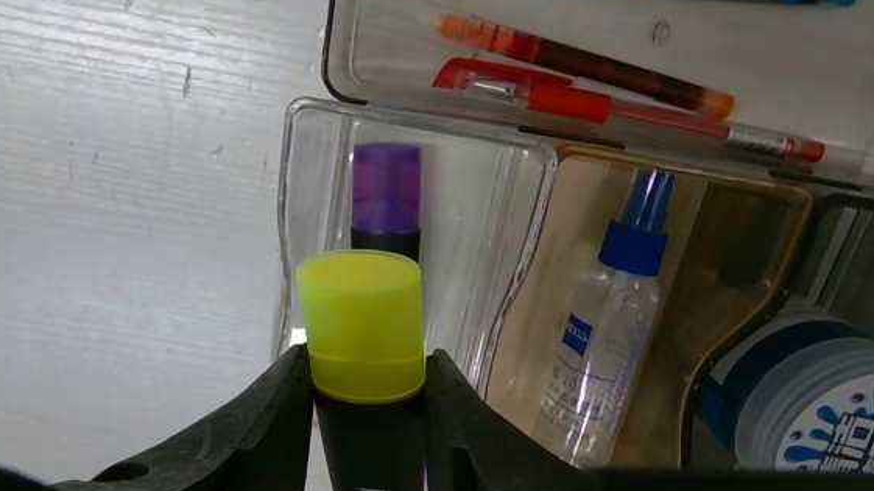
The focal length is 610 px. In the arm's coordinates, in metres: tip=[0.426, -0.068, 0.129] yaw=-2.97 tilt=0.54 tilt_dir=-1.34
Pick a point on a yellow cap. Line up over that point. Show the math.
Yellow cap: pixel (365, 331)
Where the gripper would land: (368, 361)
Offset right in the image: about 0.002 m
Offset up in the image: about 0.015 m
Image right, in the arm's axes = (cos(yaw), sin(yaw)) = (cos(-2.97), sin(-2.97)) = (-0.985, -0.171)
Image up, in the arm's axes = (-sin(yaw), cos(yaw)) = (0.171, -0.985)
Move = offset right * image right + offset up * image up = 0.002 * (-0.985, -0.171) + 0.015 * (0.171, -0.985) = (0.001, -0.015) m
Target = tip + move = (0.426, -0.068) + (0.001, -0.015) = (0.427, -0.083) m
Distance to move = sqrt(0.001^2 + (-0.015)^2) = 0.015 m
Lined up before moving (within 0.02 m)? 0.015 < 0.02, so yes
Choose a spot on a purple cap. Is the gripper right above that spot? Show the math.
Purple cap: pixel (387, 194)
Where the gripper would land: (368, 361)
Offset right in the image: about 0.001 m
Offset up in the image: about 0.023 m
Image right, in the arm's axes = (cos(yaw), sin(yaw)) = (cos(-2.97), sin(-2.97)) = (-0.985, -0.171)
Image up, in the arm's axes = (-sin(yaw), cos(yaw)) = (0.171, -0.985)
Move = offset right * image right + offset up * image up = 0.001 * (-0.985, -0.171) + 0.023 * (0.171, -0.985) = (0.003, -0.023) m
Target = tip + move = (0.426, -0.068) + (0.003, -0.023) = (0.429, -0.091) m
Distance to move = sqrt(0.003^2 + (-0.023)^2) = 0.023 m
Lined up (within 0.02 m)? 0.023 >= 0.02, so no
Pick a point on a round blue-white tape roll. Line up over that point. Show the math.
Round blue-white tape roll: pixel (803, 404)
Where the gripper would land: (368, 361)
Offset right in the image: about 0.136 m
Offset up in the image: about -0.032 m
Image right, in the arm's axes = (cos(yaw), sin(yaw)) = (cos(-2.97), sin(-2.97)) = (-0.985, -0.171)
Image up, in the arm's axes = (-sin(yaw), cos(yaw)) = (0.171, -0.985)
Move = offset right * image right + offset up * image up = 0.136 * (-0.985, -0.171) + (-0.032) * (0.171, -0.985) = (-0.139, 0.008) m
Target = tip + move = (0.426, -0.068) + (-0.139, 0.008) = (0.287, -0.060) m
Distance to move = sqrt((-0.139)^2 + 0.008^2) = 0.139 m
Lined up before moving (within 0.02 m)? 0.139 >= 0.02, so no
